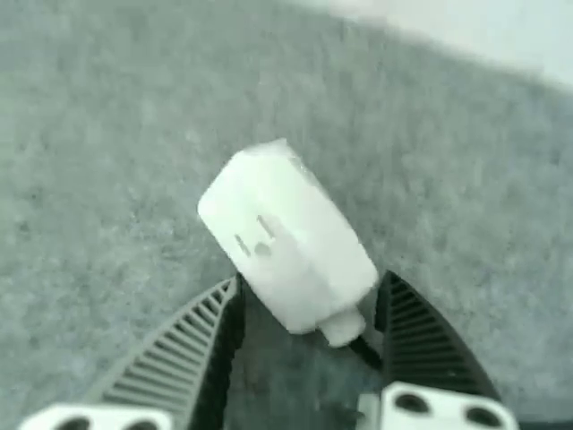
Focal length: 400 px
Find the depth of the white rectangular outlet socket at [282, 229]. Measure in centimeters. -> Its depth is about 10 cm.
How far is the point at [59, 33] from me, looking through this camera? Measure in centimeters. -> The point at [59, 33] sits about 14 cm away.
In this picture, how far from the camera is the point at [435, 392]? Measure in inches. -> 3 in.
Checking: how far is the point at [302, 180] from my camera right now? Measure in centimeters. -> 10 cm.
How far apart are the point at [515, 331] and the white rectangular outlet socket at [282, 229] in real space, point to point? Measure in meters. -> 0.10 m or so.
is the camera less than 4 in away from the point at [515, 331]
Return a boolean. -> false
